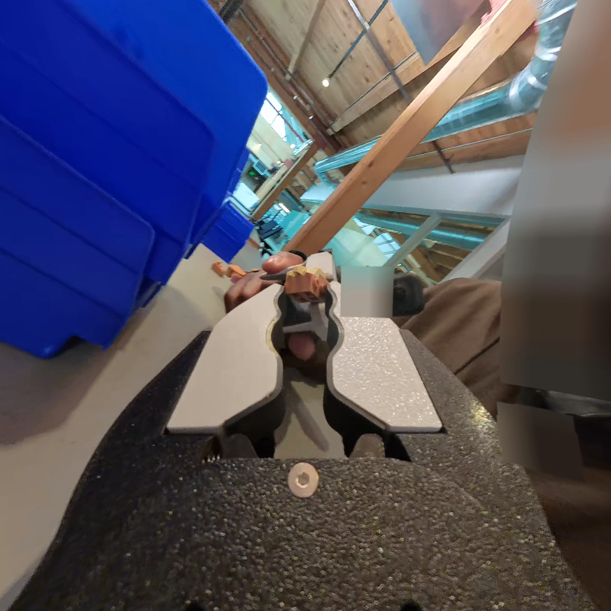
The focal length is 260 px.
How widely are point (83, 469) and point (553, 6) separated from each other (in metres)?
2.28

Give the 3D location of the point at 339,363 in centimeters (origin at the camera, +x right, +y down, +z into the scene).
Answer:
(1.1, 1.8, 8.0)

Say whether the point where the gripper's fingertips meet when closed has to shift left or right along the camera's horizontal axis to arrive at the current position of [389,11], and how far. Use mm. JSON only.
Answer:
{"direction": "right", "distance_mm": 906}

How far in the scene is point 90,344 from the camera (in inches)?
6.66

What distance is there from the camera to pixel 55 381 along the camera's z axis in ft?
0.45

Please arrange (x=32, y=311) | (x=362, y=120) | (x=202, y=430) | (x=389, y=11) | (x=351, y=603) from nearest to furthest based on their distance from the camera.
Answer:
(x=351, y=603) < (x=202, y=430) < (x=32, y=311) < (x=389, y=11) < (x=362, y=120)

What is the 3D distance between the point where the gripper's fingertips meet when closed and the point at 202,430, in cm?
9.4

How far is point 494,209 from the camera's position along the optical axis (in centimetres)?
242.5

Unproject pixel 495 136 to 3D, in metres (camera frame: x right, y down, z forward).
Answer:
(2.102, -1.867, 2.834)

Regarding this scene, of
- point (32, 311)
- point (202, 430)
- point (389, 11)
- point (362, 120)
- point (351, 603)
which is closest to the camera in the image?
point (351, 603)

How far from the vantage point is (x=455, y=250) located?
4319mm

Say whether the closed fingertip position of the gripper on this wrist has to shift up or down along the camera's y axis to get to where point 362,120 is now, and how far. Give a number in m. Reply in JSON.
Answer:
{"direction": "up", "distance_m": 3.265}

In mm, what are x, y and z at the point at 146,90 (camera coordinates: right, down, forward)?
(-61, -82, 98)

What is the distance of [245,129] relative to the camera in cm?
10.9

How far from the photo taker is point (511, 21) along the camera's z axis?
146.1cm

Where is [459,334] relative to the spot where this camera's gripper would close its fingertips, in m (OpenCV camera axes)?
(0.192, 0.046, 0.174)

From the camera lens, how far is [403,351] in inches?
3.33

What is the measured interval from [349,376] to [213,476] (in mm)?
42

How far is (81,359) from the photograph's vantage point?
15.7cm

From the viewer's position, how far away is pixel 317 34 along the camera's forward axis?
380.3 cm

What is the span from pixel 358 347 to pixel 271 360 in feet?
0.10

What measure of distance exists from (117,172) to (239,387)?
0.347ft

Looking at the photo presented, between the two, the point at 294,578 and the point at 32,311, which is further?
the point at 32,311

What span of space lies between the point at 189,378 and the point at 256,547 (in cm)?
4.7

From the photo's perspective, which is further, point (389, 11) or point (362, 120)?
point (362, 120)

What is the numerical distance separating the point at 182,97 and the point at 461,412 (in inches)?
5.72
